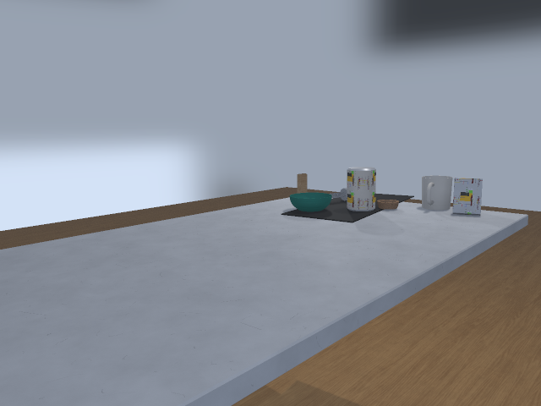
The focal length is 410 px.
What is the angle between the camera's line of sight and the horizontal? 9 degrees
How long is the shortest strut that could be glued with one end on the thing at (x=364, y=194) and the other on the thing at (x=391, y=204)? 9 mm
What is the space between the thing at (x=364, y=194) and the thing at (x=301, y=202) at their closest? 40 mm
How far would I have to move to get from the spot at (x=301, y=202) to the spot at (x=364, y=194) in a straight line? 163 mm
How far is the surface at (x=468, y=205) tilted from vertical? 18 degrees
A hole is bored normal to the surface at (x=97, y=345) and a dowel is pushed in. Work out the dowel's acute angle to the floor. 90 degrees
